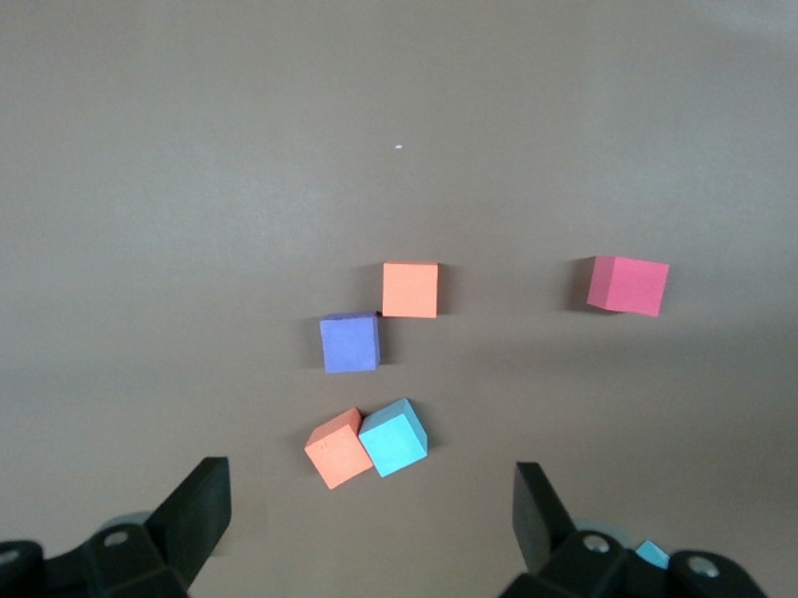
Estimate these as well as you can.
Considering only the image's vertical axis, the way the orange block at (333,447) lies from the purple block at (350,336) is down.
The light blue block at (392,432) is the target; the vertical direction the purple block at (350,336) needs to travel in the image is down.
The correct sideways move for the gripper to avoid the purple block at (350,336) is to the right.
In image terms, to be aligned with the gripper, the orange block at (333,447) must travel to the right.
